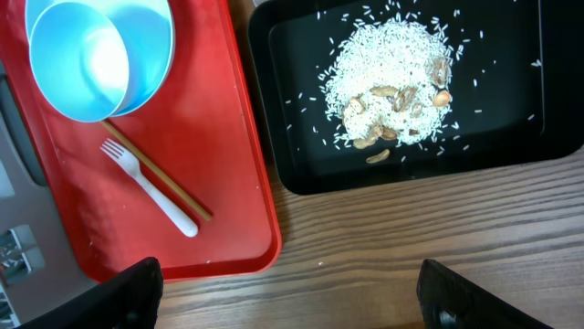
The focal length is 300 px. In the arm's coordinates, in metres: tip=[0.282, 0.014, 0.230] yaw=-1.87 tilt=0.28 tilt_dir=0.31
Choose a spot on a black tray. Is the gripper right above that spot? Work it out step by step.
Black tray: at (527, 26)
Where the gripper would land: (324, 152)
Gap right in the image: about 0.180 m
Gap up in the image: about 0.123 m
Image right, in the arm's axes = (cos(yaw), sin(yaw)) = (cos(-1.87), sin(-1.87)) = (-0.295, -0.956)
Image up, in the arm's axes = (-sin(yaw), cos(yaw)) = (0.956, -0.295)
Move = gap right * image right + gap up * image up = 0.180 * (-0.295, -0.956) + 0.123 * (0.956, -0.295) = (0.064, -0.208) m
New position = tip + move = (0.282, 0.014) + (0.064, -0.208) = (0.346, -0.194) m
Distance to move = sqrt(0.064^2 + (-0.208)^2) = 0.218 m
Lined up (within 0.02 m)? 0.218 >= 0.02, so no
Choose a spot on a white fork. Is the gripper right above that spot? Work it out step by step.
White fork: at (112, 149)
Where the gripper would land: (324, 152)
Gap right in the image: about -0.264 m
Gap up in the image: about -0.005 m
Image right, in the arm's axes = (cos(yaw), sin(yaw)) = (cos(-1.87), sin(-1.87)) = (-0.295, -0.956)
Image up, in the arm's axes = (-sin(yaw), cos(yaw)) = (0.956, -0.295)
Move = gap right * image right + gap up * image up = -0.264 * (-0.295, -0.956) + (-0.005) * (0.956, -0.295) = (0.073, 0.254) m
New position = tip + move = (0.282, 0.014) + (0.073, 0.254) = (0.355, 0.268) m
Distance to move = sqrt(0.073^2 + 0.254^2) = 0.264 m
Lined up (within 0.02 m)? 0.264 >= 0.02, so no
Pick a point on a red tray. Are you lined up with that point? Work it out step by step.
Red tray: at (192, 129)
Where the gripper would land: (324, 152)
Gap right in the image: about -0.155 m
Gap up in the image: about 0.022 m
Image right, in the arm's axes = (cos(yaw), sin(yaw)) = (cos(-1.87), sin(-1.87)) = (-0.295, -0.956)
Image up, in the arm's axes = (-sin(yaw), cos(yaw)) = (0.956, -0.295)
Move = gap right * image right + gap up * image up = -0.155 * (-0.295, -0.956) + 0.022 * (0.956, -0.295) = (0.067, 0.142) m
New position = tip + move = (0.282, 0.014) + (0.067, 0.142) = (0.349, 0.156) m
Distance to move = sqrt(0.067^2 + 0.142^2) = 0.157 m
Lined up (within 0.02 m)? 0.157 >= 0.02, so no
